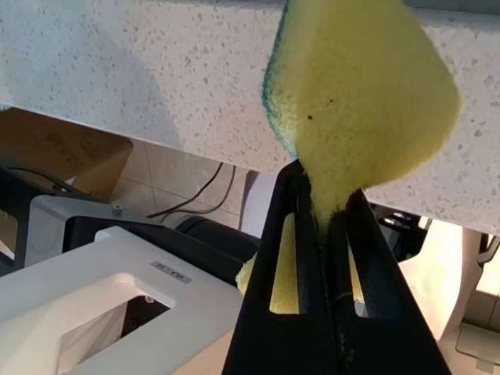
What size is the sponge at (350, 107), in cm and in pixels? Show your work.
Actual size ≈ 5.7 cm
Edge pixels: (282, 16), (403, 176)
Size in the image = √((403 - 282)² + (176 - 16)²) = 201 px
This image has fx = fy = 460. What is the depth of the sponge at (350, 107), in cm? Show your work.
Depth = focal length · actual size / size in the image = 460 · 5.7 / 201 = 13.0 cm
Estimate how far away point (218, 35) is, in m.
0.256
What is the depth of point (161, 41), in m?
0.279
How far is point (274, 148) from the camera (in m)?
0.274
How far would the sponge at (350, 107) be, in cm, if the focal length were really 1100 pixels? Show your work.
Depth = focal length · actual size / size in the image = 1100 · 5.7 / 201 = 31.2 cm
